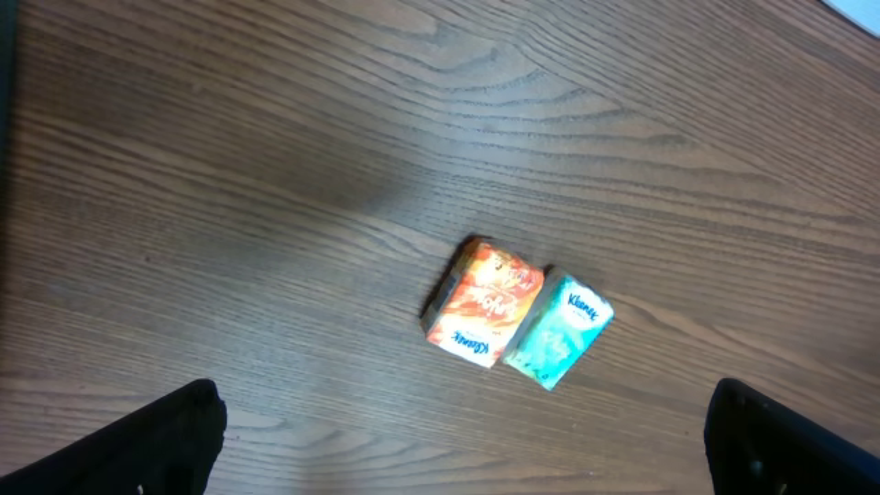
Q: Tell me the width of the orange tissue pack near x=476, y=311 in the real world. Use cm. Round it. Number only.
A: 6
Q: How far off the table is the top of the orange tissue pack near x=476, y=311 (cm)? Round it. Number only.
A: 3
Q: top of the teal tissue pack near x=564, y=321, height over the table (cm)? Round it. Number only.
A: 3
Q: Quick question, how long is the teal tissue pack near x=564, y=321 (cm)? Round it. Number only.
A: 7
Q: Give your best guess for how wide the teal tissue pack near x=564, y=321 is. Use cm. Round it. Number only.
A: 5
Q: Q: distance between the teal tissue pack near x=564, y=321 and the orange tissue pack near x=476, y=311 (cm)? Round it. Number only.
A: 6
